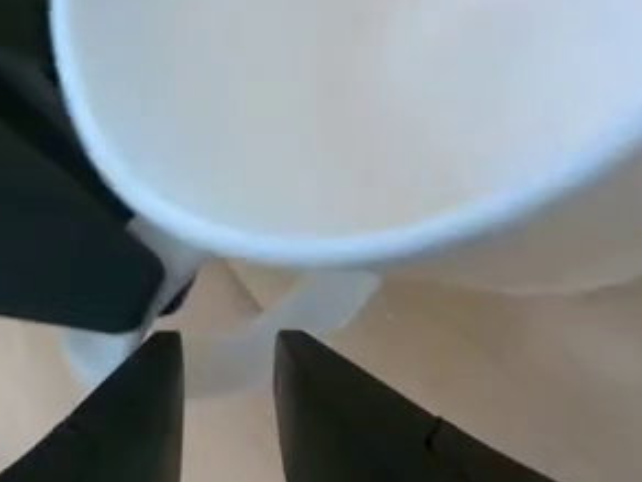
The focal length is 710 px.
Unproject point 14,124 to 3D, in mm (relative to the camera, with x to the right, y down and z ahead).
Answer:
(-51, -20, 112)

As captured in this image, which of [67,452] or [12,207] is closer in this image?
[67,452]

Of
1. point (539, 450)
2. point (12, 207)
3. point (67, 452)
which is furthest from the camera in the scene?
point (539, 450)

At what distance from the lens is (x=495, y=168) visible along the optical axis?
0.485ft

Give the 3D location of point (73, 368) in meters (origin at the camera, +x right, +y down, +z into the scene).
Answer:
(-0.076, 0.040, 0.211)

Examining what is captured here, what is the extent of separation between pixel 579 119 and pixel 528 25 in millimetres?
22

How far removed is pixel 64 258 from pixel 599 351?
0.323 feet

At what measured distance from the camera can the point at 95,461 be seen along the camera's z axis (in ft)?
0.21

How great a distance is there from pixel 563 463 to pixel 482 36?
0.08 m

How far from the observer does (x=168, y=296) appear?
10.7cm

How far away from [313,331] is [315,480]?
0.08m

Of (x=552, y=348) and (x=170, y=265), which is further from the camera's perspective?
(x=552, y=348)

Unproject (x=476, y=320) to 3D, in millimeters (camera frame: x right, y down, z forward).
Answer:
(30, 16, 153)

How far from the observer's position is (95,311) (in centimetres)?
9.7

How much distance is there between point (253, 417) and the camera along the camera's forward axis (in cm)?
17.6

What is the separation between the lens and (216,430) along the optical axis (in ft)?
0.60

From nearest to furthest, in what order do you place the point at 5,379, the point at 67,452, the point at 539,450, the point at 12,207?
the point at 67,452 → the point at 12,207 → the point at 539,450 → the point at 5,379

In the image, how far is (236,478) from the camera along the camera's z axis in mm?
176

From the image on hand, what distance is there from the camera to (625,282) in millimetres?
139

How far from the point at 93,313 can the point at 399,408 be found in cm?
4.3

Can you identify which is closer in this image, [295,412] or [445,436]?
[445,436]

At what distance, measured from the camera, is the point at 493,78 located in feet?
0.50

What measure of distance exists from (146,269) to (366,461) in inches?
1.65
